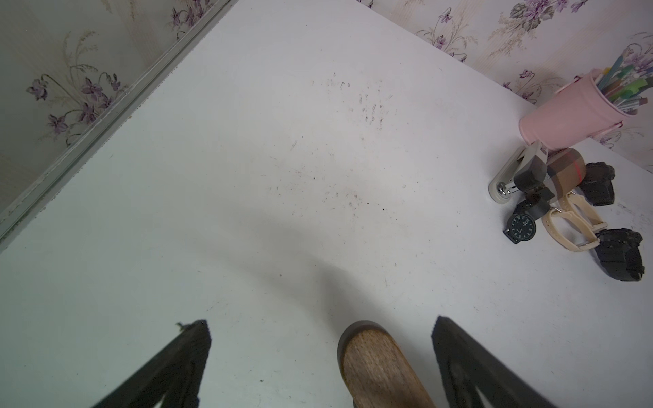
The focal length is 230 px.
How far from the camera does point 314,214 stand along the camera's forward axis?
29.1cm

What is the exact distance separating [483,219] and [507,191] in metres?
0.07

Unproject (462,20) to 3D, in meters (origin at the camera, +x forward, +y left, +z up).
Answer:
(0.469, -0.287, 0.347)

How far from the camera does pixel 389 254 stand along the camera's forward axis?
0.30 m

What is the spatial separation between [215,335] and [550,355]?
426 millimetres

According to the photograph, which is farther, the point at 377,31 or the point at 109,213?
the point at 377,31

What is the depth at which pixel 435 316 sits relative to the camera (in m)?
0.28

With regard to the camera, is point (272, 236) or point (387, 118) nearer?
point (272, 236)

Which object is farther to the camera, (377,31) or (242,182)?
(377,31)

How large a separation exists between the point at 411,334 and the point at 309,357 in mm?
123

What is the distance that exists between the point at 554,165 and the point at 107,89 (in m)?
0.70

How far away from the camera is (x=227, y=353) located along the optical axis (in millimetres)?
221

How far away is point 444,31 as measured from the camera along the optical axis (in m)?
0.49

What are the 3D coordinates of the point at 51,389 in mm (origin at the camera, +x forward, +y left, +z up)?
(184, 219, -143)

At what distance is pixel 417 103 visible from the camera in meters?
0.41

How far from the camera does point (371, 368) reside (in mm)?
168

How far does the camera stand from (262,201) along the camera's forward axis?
0.918ft

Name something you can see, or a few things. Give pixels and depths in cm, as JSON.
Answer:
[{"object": "black round-faced watch", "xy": [522, 226], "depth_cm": 35.4}]
